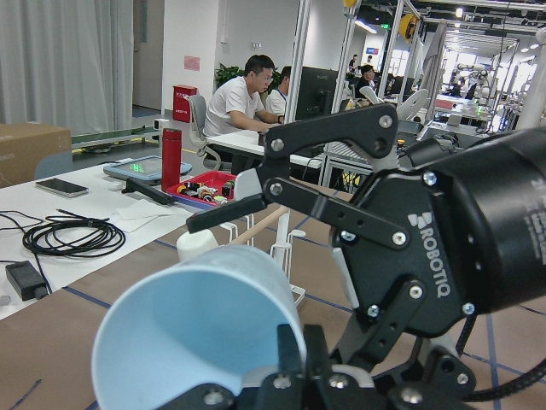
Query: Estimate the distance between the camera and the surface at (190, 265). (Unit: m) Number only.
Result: 0.155
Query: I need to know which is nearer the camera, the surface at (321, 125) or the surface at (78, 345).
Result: surface at (321, 125)
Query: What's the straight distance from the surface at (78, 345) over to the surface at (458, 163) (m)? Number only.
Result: 0.593
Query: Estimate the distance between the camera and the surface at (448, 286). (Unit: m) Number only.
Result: 0.180
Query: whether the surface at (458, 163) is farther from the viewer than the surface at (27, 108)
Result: nope
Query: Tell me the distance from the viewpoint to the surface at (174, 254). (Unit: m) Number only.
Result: 0.865
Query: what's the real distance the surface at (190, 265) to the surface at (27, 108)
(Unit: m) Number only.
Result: 4.163
